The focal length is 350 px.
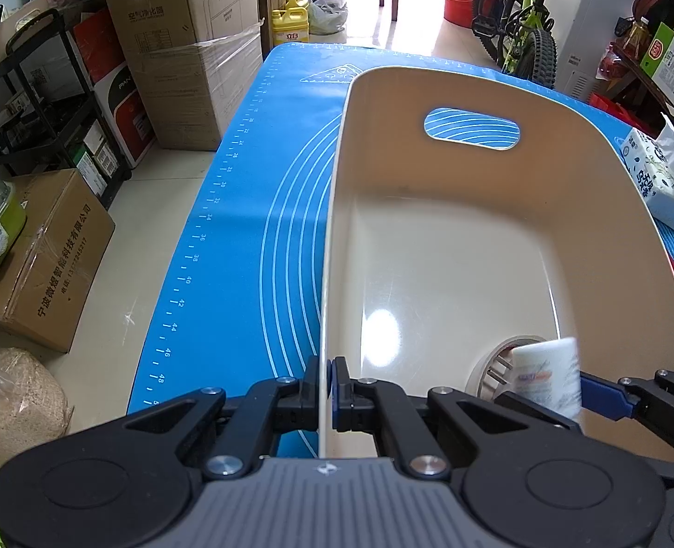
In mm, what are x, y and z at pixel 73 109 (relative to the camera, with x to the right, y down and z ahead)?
(-675, -432, 624)

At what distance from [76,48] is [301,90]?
0.690 m

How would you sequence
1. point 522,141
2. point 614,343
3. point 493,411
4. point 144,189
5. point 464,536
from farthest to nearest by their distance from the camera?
point 144,189 → point 522,141 → point 614,343 → point 493,411 → point 464,536

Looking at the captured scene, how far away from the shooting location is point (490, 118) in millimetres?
368

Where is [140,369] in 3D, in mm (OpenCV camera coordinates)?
(-141, 68, 213)

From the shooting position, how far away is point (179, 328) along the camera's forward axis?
0.754ft

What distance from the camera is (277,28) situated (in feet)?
3.559

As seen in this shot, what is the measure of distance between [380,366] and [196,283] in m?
0.148

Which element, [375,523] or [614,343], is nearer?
[375,523]

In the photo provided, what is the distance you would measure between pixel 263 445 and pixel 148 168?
110.3 centimetres

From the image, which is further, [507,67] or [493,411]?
[507,67]

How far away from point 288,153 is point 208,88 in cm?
64.9

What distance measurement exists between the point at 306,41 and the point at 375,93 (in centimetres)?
130.2

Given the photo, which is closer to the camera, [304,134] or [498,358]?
[498,358]

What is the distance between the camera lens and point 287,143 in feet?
1.062

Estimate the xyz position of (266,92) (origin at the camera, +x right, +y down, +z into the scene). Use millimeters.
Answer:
(-84, -220, 372)

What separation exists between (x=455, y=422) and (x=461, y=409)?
0.047 feet

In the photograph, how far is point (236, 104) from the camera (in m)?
0.935

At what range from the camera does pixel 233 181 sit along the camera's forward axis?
0.297m

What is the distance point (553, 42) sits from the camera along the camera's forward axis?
1.651 feet

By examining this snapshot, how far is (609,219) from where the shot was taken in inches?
7.69

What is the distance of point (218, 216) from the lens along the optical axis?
0.909 ft

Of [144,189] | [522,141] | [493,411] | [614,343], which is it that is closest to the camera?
[493,411]
